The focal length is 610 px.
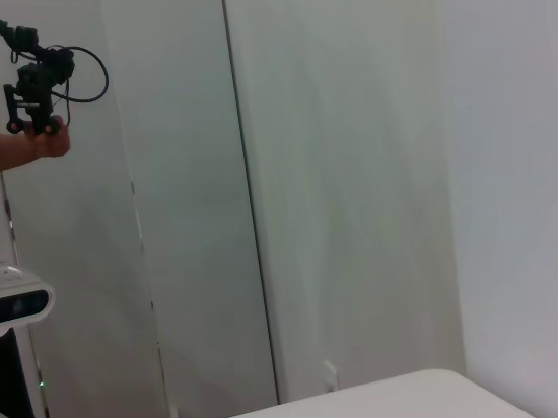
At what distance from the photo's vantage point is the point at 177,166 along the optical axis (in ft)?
5.511

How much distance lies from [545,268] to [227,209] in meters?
1.169

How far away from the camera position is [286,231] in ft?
4.861

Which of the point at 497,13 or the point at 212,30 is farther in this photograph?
the point at 212,30

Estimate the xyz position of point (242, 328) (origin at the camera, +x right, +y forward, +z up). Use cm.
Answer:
(-10.2, 174.3, -33.7)

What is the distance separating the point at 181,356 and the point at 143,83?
2.520ft

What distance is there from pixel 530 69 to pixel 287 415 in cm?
45.7

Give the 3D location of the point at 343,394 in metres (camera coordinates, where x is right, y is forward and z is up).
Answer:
(0.079, 0.765, -0.228)

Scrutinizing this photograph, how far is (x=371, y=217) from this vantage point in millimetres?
1109

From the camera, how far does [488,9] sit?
0.615 meters

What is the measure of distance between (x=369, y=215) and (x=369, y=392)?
413 mm

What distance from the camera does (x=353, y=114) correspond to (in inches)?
44.01

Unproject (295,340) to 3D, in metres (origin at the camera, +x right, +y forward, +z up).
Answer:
(0.042, 1.546, -0.329)

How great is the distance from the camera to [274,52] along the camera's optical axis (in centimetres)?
139.9

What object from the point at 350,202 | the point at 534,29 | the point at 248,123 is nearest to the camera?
the point at 534,29

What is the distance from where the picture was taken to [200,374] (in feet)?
5.785

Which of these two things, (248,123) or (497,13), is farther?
(248,123)

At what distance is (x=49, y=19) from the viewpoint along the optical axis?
1.616 metres

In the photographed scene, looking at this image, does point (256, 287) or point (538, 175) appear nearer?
point (538, 175)

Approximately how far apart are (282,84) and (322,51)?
0.206m

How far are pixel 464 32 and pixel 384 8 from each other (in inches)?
14.27

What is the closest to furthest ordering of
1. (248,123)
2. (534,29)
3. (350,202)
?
(534,29)
(350,202)
(248,123)

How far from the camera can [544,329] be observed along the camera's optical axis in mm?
620
